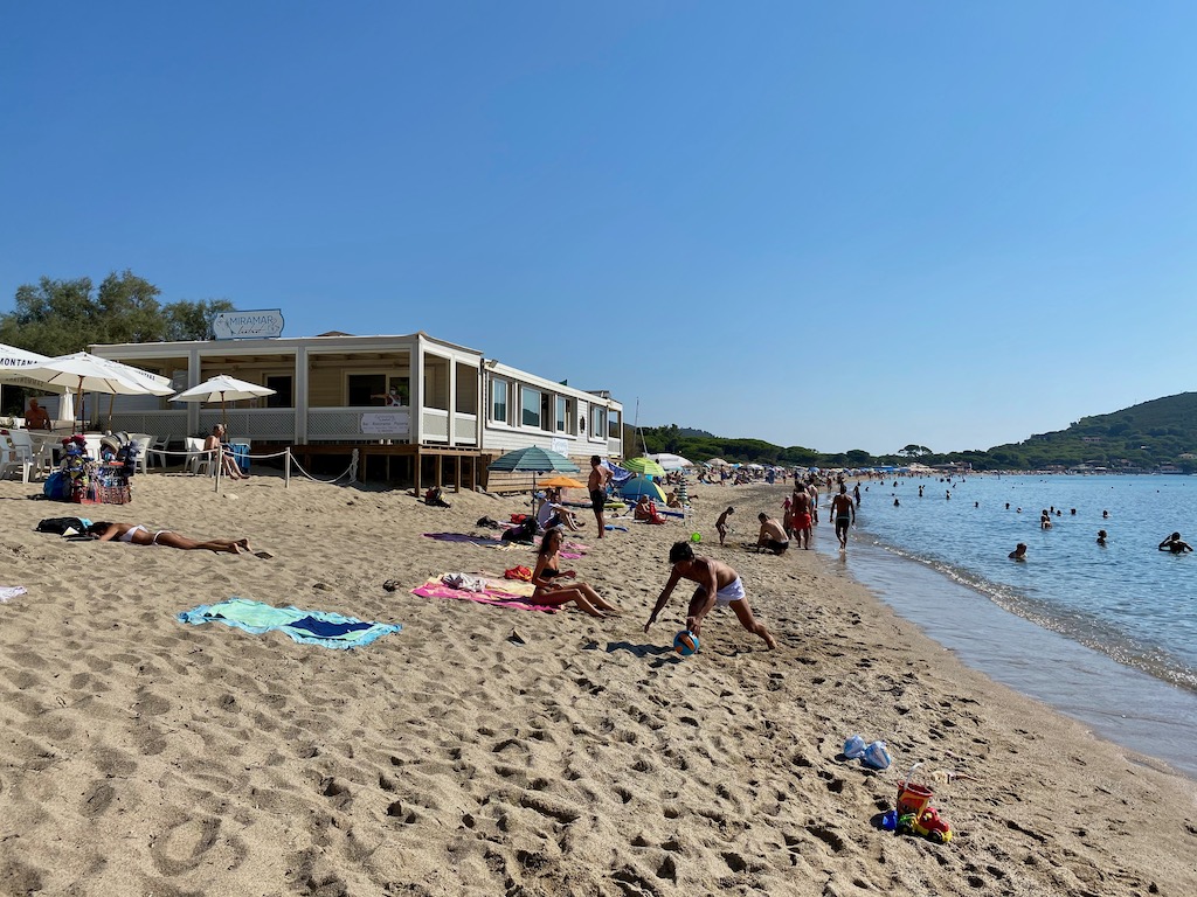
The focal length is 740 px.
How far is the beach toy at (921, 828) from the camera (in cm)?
391.0
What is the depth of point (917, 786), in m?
4.02
